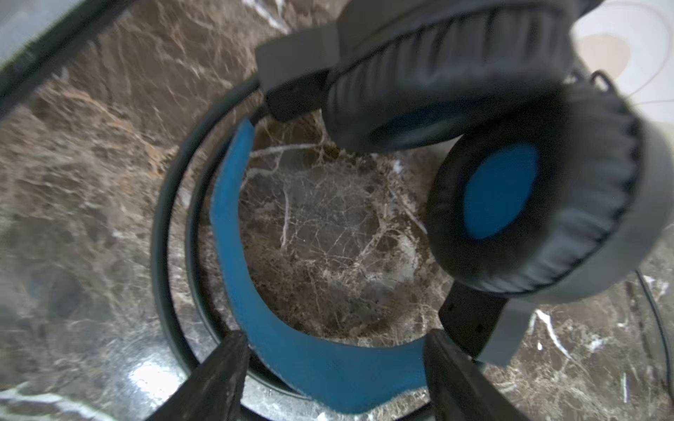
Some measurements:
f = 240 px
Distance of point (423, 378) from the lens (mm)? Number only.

124

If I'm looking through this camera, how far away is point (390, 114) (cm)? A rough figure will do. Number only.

9

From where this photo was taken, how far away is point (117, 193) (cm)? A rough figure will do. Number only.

13

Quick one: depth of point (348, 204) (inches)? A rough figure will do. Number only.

6

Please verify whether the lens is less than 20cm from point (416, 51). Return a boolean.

True

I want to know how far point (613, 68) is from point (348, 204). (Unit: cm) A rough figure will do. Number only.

31

